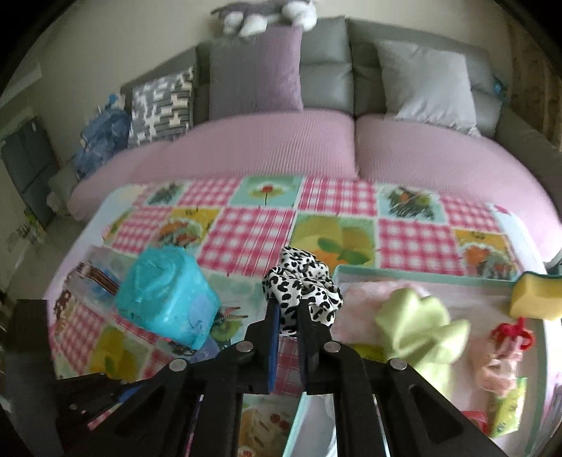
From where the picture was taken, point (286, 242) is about 0.290 m away.
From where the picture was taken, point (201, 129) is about 0.741 m away.
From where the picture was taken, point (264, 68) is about 0.587 m away.
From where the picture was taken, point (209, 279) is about 0.268 m away.
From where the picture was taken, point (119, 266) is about 0.310 m away.
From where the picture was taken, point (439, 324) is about 0.134 m away.
